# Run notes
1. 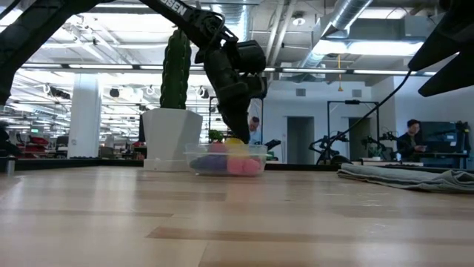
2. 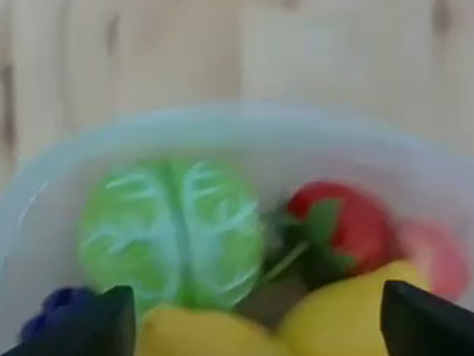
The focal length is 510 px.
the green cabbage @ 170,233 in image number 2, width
5.0 centimeters, roughly.
